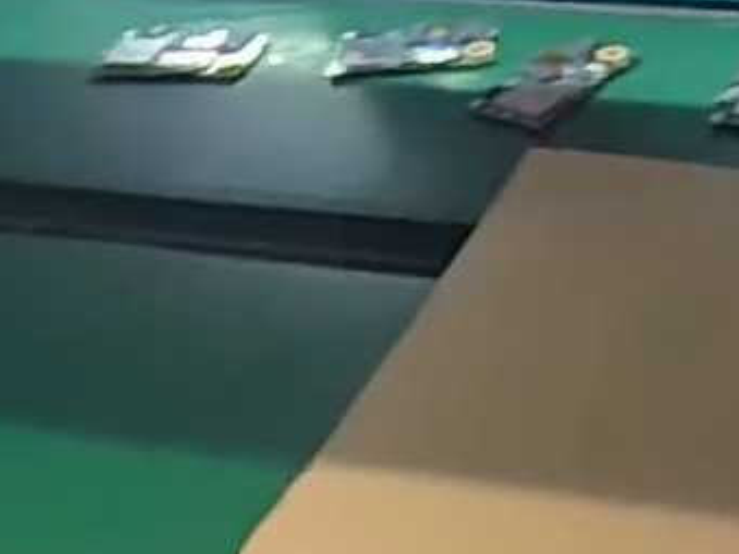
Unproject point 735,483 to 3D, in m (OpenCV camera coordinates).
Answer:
(0.168, 0.097, 0.606)

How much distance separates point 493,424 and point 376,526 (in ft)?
0.24

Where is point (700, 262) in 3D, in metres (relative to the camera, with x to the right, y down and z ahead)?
(0.176, -0.007, 0.704)

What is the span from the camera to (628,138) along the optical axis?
2.962ft

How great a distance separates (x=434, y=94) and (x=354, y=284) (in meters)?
0.22

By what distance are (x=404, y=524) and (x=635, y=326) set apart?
0.15 metres

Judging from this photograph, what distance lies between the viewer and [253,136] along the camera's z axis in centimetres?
108.0

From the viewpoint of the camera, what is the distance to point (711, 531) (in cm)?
59.5

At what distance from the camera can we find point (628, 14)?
102.1cm

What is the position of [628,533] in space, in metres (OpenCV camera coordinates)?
(0.118, 0.117, 0.607)

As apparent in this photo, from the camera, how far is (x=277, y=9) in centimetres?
113.3

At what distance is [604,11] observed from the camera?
40.61 inches

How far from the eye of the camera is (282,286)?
83.8 cm

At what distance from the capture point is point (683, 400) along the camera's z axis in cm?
64.4

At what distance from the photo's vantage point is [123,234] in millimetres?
889

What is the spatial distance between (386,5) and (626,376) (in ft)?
1.72
